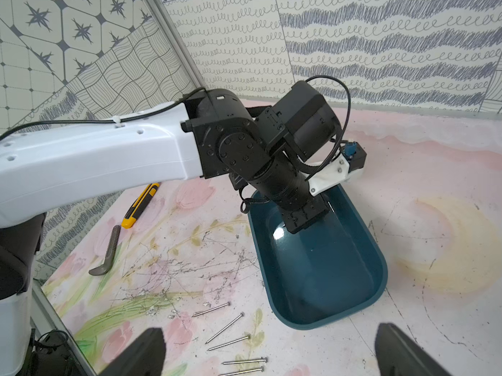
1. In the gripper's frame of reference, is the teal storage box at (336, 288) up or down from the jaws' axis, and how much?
Down: 19.3 centimetres.
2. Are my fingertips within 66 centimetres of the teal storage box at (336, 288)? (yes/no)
Yes.
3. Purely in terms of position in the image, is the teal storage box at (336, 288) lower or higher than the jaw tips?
Higher.
